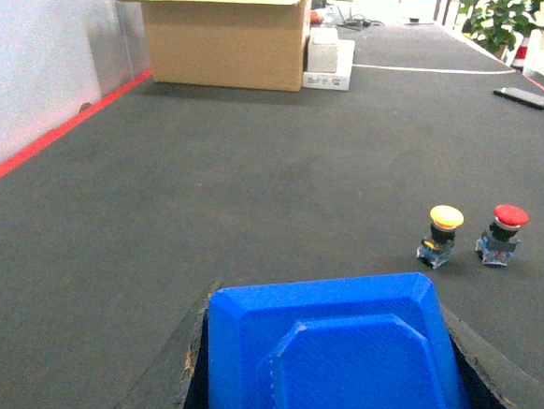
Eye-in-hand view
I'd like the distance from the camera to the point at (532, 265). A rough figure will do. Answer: approx. 20 in
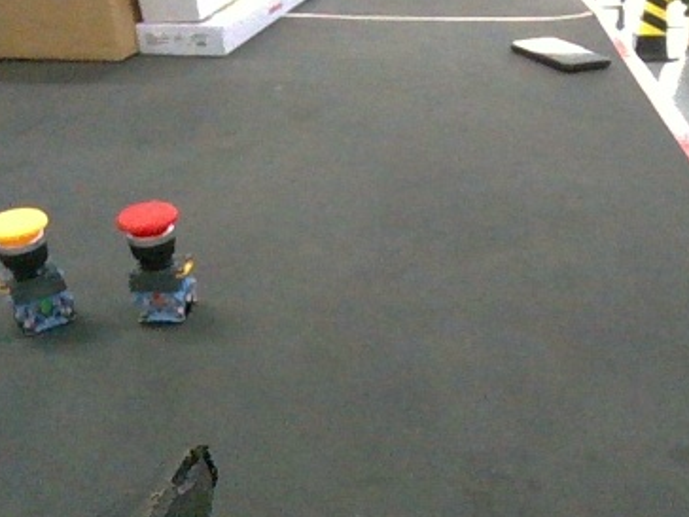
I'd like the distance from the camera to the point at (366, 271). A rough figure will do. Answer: approx. 23 in
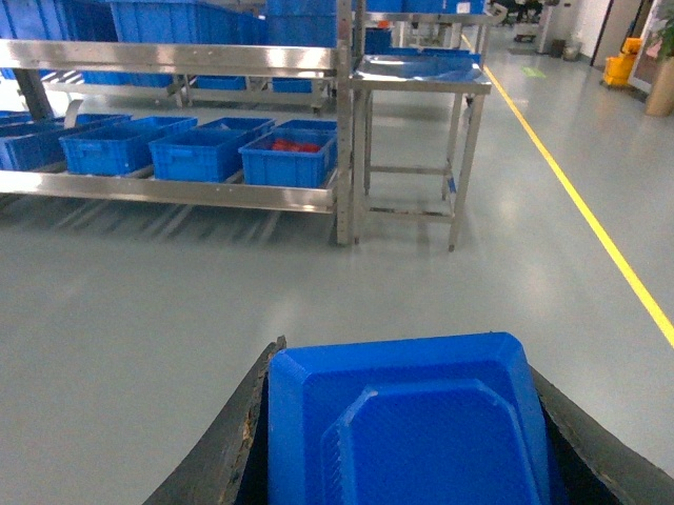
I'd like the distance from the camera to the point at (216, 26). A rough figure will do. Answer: approx. 67 in
